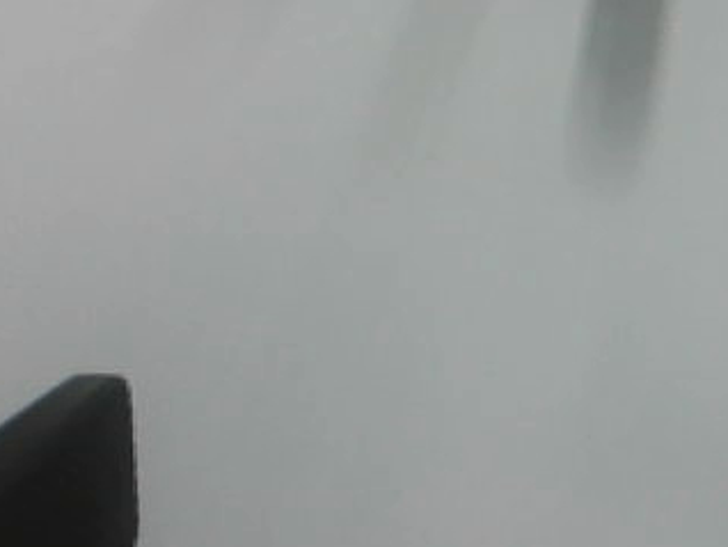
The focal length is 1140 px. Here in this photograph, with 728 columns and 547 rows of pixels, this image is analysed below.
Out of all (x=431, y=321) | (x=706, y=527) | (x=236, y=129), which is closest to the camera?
(x=706, y=527)

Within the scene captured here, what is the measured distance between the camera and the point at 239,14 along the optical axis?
47.3cm

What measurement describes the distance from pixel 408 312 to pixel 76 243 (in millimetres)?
118

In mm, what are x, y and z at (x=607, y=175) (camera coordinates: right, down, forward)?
(91, -37, 423)

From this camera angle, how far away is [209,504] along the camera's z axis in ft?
1.18

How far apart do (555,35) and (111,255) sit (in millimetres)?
196

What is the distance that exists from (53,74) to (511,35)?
0.18m

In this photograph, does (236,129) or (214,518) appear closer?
(214,518)

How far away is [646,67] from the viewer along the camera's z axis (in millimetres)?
452

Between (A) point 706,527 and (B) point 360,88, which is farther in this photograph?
(B) point 360,88

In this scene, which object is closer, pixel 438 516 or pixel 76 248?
pixel 438 516

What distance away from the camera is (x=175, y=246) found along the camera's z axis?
41.0 centimetres

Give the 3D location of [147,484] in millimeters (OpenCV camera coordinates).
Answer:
(-64, 62, 364)

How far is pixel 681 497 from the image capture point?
13.93 inches

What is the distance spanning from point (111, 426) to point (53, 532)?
0.044 ft

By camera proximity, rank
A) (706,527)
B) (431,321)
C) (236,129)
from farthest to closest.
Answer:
(236,129) > (431,321) > (706,527)

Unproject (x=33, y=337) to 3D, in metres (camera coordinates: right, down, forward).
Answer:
(-0.106, 0.020, 0.393)

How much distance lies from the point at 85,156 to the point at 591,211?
186 millimetres

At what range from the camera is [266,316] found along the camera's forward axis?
39.4 cm

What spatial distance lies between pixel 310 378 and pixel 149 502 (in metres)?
0.06

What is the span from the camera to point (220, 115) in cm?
44.3

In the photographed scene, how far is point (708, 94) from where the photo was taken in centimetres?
44.4

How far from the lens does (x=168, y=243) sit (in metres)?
0.41
